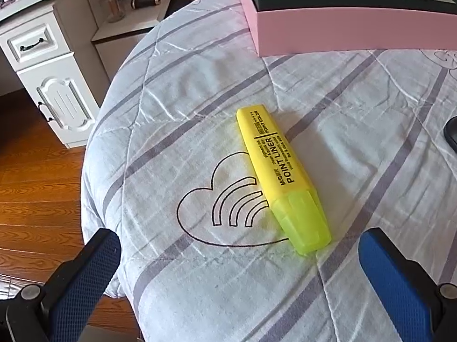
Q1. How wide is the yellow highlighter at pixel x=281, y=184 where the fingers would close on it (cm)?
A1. Approx. 2.7 cm

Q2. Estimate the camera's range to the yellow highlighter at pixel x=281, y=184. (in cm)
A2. Approx. 14.7 cm

